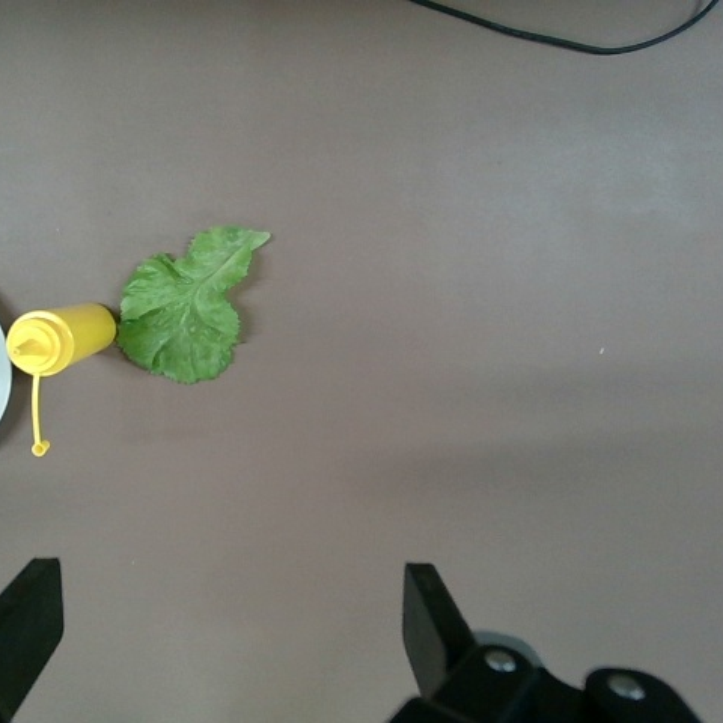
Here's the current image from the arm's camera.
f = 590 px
Alignment to the lettuce leaf, two components please: lateral and vertical.
Left: 2.7 inches, up: 2.9 inches.
How far off is the yellow squeeze bottle from the fingertips in each gripper direction?
Left: 5.5 inches, up: 1.9 inches, forward: 10.2 inches.
